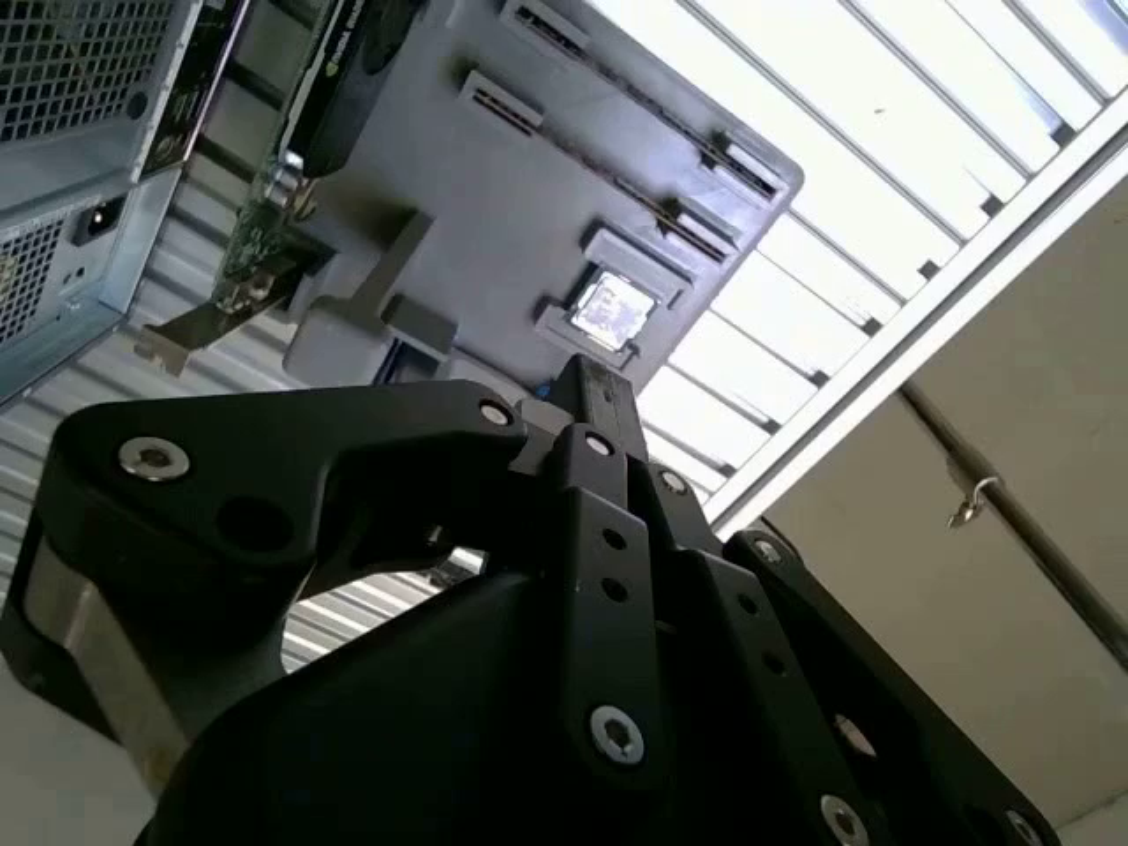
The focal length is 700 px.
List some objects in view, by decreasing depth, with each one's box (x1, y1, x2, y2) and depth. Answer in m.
1. metal rod: [901, 382, 1128, 672], 0.444 m
2. metal rod: [642, 425, 726, 495], 0.435 m
3. metal rod: [666, 361, 781, 435], 0.410 m
4. silver CPU chip: [569, 270, 656, 352], 0.356 m
5. metal rod: [166, 208, 229, 250], 0.355 m
6. metal rod: [196, 134, 256, 183], 0.333 m
7. metal rod: [224, 62, 284, 111], 0.318 m
8. silver computer case: [0, 0, 247, 402], 0.234 m

